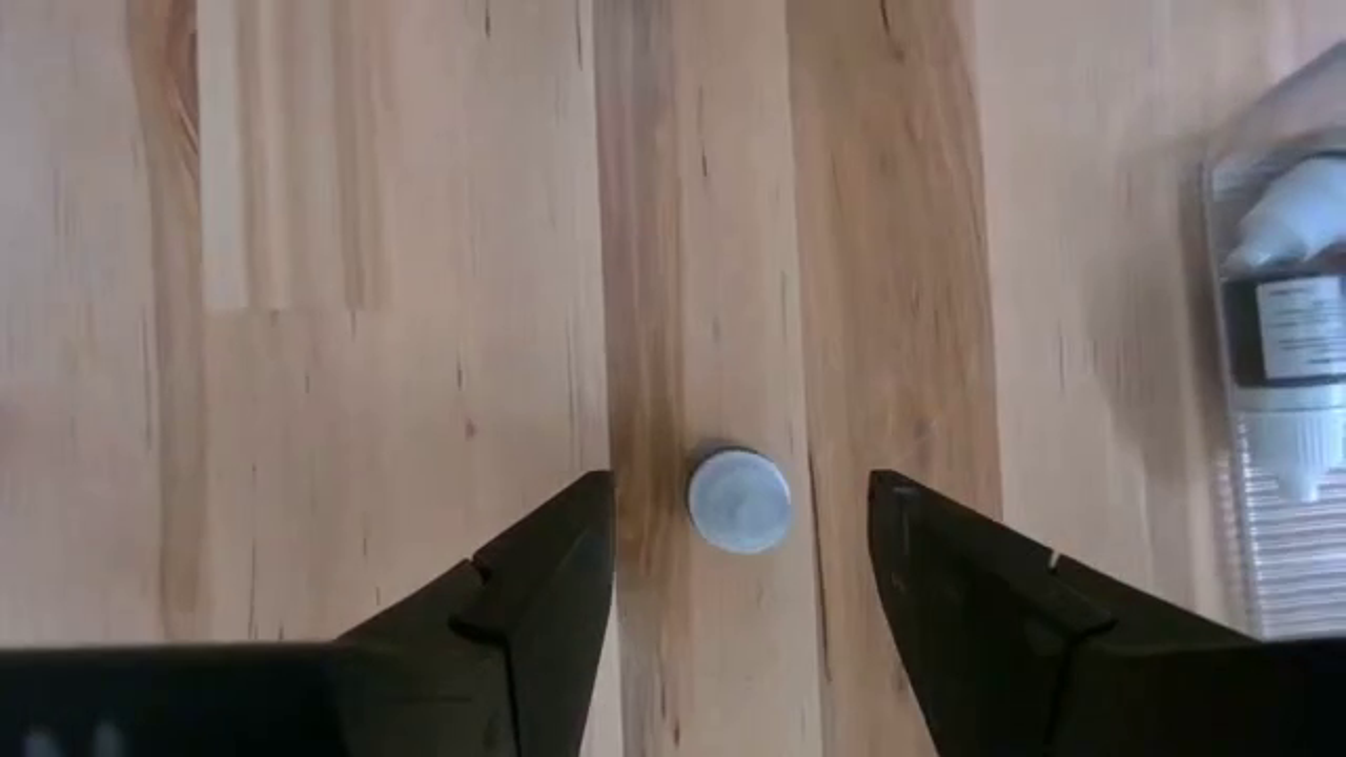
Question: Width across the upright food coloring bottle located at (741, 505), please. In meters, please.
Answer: 0.023 m

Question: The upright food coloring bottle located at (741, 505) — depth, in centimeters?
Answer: 14.7 cm

